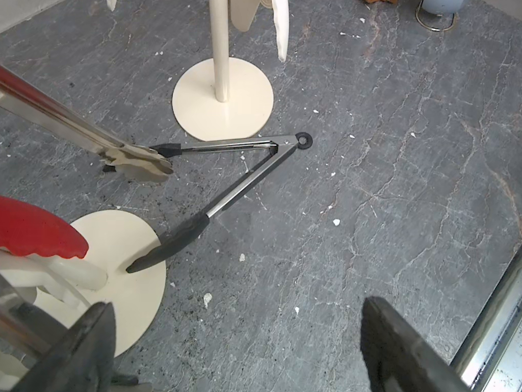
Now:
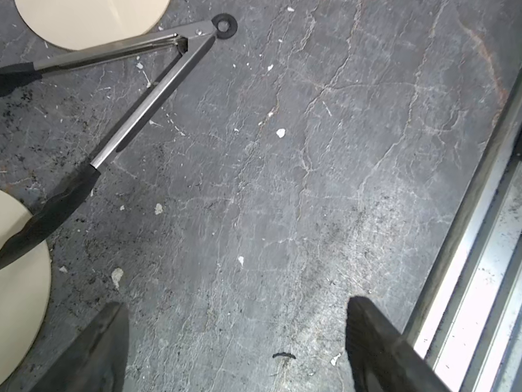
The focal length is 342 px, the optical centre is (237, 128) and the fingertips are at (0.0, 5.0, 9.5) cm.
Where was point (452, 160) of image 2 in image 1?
[476, 272]
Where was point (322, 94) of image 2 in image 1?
[370, 200]
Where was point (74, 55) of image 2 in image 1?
[203, 144]
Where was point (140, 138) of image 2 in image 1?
[236, 205]
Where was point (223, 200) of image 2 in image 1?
[288, 262]
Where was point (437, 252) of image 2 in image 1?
[459, 345]
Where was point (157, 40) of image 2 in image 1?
[257, 143]
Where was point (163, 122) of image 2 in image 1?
[253, 197]
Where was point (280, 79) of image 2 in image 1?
[339, 183]
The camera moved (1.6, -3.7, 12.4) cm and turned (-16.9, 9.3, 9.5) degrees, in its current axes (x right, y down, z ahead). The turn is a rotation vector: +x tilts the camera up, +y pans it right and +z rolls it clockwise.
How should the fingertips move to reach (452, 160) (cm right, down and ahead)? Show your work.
Match in image 1: (476, 272)
Lens distortion: small
Corrected for the turn = (476, 272) rotated by (16.9, -9.3, -9.5) degrees = (400, 126)
Shift in x = 400 - 452 = -52 px
Pixels from centre = 400 - 237 = 163 px
Depth = (focal length * move right - pixels from centre * move ahead) / shift = (342 * 1.6 - 163 * 12.4) / (-52) = (547.2 - 2021.2) / (-52) = -1474 / (-52) = 28.3 cm
Right of the camera ≈ 17.8 cm
Down from the camera ≈ 2.4 cm
From the fingertips = (right, down, depth) - fingertips = (17.8, 2.4, 28.3) - (0.0, 5.0, 9.5) = (17.8, -2.6, 18.8) cm
Would closing now pinch that exact spot? no
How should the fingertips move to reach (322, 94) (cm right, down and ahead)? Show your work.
Match in image 1: (370, 200)
Lens distortion: small, but non-square pixels can throw off triangulation
Depth ≈ 29.3 cm
Right of the camera = (x - centre x) * depth / focal length = (322 - 237) * 29.3 / 342 = 7.3 cm
Down from the camera = (y - centre y) * depth / focal length = (94 - 128) * 29.3 / 342 = -2.9 cm
From the fingertips = (right, down, depth) - fingertips = (7.3, -2.9, 29.3) - (0.0, 5.0, 9.5) = (7.3, -7.9, 19.8) cm
Would closing now pinch that exact spot? no
